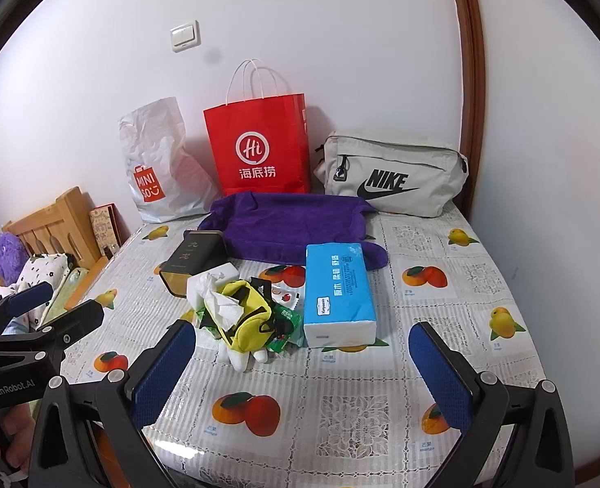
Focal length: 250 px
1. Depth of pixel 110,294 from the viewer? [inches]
16.6 inches
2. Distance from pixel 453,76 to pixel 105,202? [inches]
52.3 inches
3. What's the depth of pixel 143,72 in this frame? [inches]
21.2 inches
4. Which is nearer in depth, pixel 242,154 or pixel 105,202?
Pixel 242,154
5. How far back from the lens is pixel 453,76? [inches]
19.9 inches
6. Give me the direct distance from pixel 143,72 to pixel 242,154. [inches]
18.8 inches
